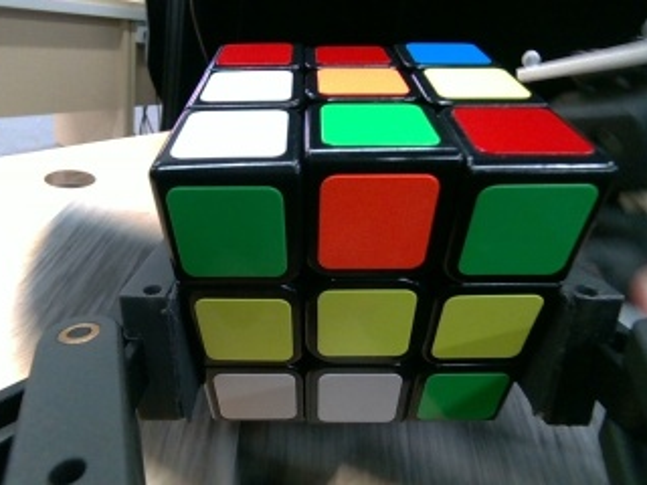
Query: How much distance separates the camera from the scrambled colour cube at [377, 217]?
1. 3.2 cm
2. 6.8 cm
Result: 2
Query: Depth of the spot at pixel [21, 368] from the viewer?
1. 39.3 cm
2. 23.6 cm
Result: 2
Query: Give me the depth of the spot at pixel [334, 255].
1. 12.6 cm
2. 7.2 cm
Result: 2
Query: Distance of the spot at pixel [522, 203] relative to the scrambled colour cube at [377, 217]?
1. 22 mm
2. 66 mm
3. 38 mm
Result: 1
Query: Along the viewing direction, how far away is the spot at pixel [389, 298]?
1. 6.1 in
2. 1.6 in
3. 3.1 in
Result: 3
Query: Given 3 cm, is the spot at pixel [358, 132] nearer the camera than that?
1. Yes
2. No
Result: 2
